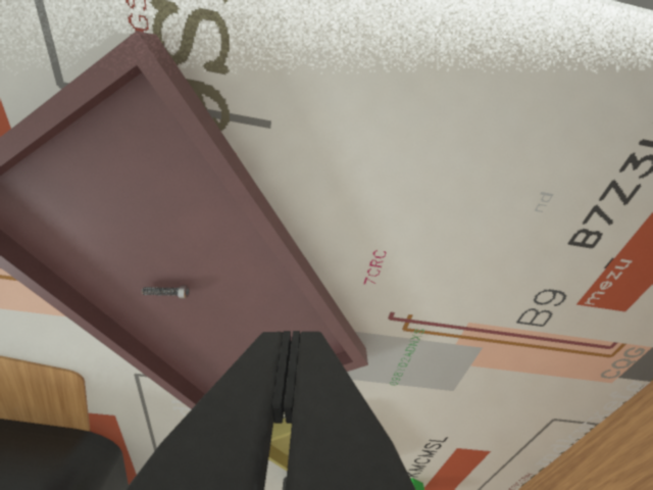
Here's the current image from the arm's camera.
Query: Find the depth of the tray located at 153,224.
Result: Roughly 6.2 inches from the viewpoint.
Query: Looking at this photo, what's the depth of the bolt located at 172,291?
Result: Somewhere near 6.9 inches.
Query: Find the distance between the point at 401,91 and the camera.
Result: The camera is 5.0 inches from the point at 401,91.
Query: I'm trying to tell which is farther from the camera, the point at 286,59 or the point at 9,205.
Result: The point at 9,205.
